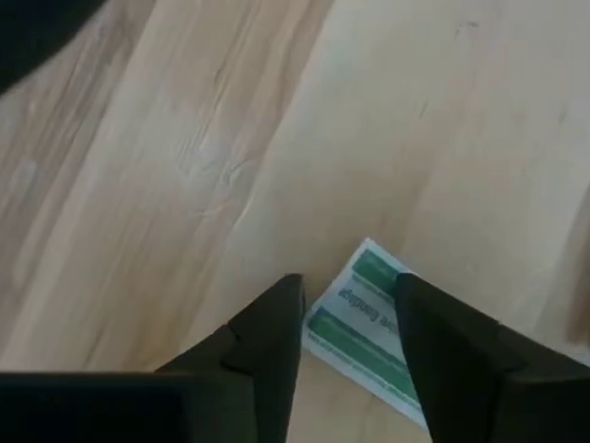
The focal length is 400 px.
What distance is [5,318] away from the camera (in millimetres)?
97

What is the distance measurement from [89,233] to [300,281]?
0.05m

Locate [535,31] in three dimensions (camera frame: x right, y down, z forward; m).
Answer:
(0.057, -0.045, 0.091)

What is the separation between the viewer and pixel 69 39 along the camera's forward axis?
9.4 centimetres

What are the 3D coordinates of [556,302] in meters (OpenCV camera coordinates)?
(0.064, 0.020, 0.094)

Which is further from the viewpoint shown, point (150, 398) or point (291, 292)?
point (291, 292)

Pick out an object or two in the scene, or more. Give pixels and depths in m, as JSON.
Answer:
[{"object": "pale-green strip packet", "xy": [364, 332], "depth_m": 0.096}]

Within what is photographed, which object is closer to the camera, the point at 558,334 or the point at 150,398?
the point at 150,398

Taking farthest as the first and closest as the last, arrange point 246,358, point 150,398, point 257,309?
point 257,309 → point 246,358 → point 150,398

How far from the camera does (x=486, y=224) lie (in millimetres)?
93

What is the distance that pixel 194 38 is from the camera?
0.09 m

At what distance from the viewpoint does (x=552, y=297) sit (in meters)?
0.09

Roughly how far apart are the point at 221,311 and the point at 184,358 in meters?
0.03

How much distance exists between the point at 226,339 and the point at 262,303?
0.02m

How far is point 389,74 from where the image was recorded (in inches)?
3.63

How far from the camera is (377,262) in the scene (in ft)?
0.31

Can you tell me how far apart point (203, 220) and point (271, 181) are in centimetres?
1.8

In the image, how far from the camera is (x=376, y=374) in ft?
0.32
